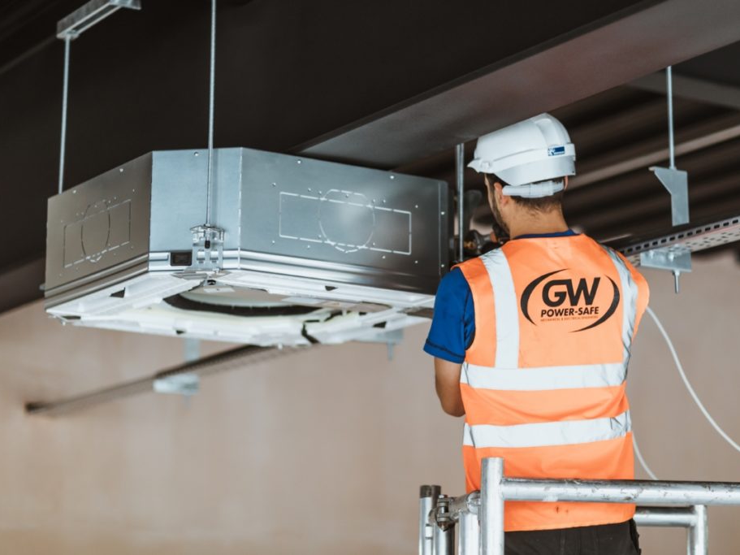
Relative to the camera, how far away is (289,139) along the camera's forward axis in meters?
4.01

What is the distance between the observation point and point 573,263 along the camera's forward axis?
9.77 feet

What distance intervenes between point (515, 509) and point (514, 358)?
14.7 inches

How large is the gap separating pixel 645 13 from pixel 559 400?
958 millimetres

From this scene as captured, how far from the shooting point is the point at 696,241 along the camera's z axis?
357cm

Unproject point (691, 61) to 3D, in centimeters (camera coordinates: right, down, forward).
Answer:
(115, -78, 414)

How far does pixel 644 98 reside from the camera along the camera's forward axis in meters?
6.73

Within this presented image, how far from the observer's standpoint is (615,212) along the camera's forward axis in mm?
9119

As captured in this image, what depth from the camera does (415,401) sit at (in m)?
10.1

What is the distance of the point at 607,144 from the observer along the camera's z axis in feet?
24.6

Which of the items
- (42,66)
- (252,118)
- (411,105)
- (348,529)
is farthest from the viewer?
(348,529)

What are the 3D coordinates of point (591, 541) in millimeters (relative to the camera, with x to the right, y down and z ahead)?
(537, 639, 2794)

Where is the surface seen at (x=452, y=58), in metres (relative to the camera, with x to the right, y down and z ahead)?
(0.24, -0.65, 3.41)

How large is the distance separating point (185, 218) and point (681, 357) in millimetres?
8394

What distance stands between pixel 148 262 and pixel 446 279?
1039 millimetres

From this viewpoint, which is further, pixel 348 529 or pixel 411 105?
pixel 348 529

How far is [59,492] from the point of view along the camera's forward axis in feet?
28.1

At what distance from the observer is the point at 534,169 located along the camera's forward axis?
10.5 ft

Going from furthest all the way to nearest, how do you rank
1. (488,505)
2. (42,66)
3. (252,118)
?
(42,66), (252,118), (488,505)

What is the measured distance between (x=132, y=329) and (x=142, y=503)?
4.76 metres

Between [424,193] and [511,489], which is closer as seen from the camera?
[511,489]

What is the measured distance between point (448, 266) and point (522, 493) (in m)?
1.65

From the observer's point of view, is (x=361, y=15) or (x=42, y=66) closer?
(x=361, y=15)
